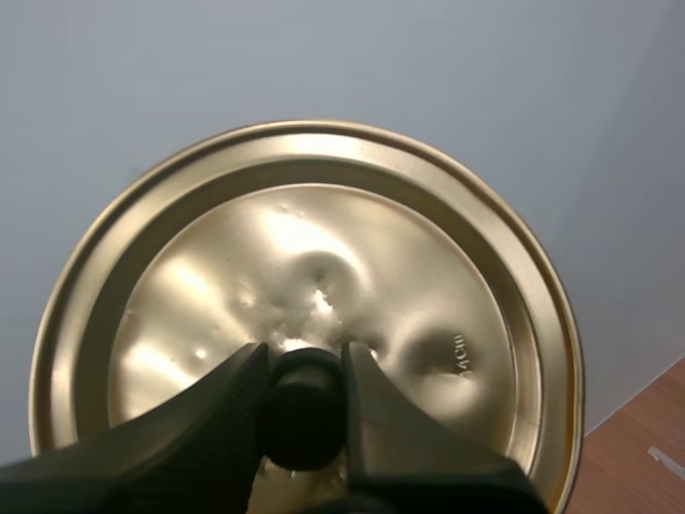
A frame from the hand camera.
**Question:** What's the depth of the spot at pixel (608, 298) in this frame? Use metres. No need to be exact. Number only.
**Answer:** 0.49

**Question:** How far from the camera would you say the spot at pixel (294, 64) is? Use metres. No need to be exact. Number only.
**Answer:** 0.30

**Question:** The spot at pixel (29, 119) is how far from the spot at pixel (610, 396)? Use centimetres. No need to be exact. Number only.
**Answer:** 69

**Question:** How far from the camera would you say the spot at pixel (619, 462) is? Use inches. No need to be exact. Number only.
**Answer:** 21

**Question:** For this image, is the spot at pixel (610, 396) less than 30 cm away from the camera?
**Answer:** no

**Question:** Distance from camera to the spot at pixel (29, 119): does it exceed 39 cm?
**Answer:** no

